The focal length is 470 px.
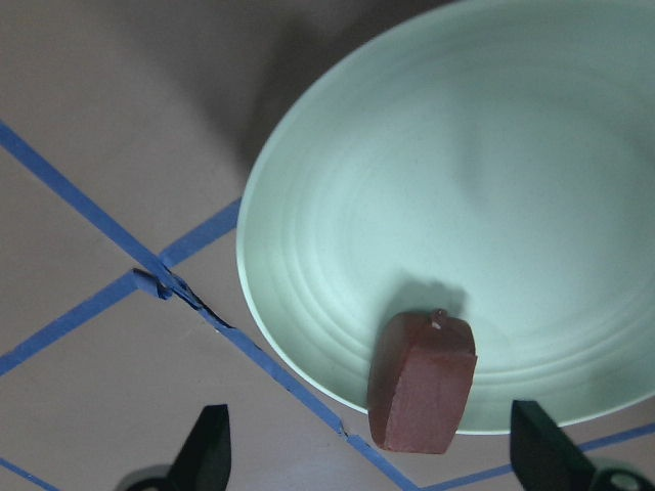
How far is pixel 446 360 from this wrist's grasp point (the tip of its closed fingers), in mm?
47

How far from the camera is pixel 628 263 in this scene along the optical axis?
7.68 inches

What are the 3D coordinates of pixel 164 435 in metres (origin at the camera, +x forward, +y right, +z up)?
(0.303, -0.106, -0.120)

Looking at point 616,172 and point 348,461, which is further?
point 348,461

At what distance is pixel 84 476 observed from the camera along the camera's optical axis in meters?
0.342

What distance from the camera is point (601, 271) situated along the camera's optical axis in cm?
19.9

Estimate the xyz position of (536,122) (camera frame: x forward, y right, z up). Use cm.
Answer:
(16.4, 7.2, 4.3)

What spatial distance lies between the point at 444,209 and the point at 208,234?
0.333 feet

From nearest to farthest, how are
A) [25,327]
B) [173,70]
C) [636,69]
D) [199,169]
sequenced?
[636,69] → [173,70] → [199,169] → [25,327]

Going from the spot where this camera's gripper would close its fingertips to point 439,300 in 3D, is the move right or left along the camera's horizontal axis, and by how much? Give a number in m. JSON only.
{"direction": "right", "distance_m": 0.037}

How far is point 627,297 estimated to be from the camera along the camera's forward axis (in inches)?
8.03

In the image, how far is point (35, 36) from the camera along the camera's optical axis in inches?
6.49

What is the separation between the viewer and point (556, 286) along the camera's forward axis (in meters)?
0.205

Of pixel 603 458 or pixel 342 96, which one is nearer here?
pixel 342 96

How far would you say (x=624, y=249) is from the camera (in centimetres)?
19.2

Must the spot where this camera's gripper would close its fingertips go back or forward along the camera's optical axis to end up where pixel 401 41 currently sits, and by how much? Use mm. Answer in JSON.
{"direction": "back", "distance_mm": 24}

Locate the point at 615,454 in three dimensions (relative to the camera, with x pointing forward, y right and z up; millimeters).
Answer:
(282, 171, -124)

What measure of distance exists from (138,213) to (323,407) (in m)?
0.151

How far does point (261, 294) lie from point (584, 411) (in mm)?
160

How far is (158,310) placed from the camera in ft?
0.780

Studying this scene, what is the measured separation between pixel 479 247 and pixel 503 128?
5.1 cm

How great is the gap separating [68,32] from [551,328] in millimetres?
229

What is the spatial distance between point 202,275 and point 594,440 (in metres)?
0.242

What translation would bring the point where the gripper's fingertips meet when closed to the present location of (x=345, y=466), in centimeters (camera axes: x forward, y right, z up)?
(15.1, -0.2, -8.7)

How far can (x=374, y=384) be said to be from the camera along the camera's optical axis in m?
0.216

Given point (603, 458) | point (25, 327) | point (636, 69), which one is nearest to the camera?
point (636, 69)

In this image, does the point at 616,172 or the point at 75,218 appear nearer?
the point at 616,172
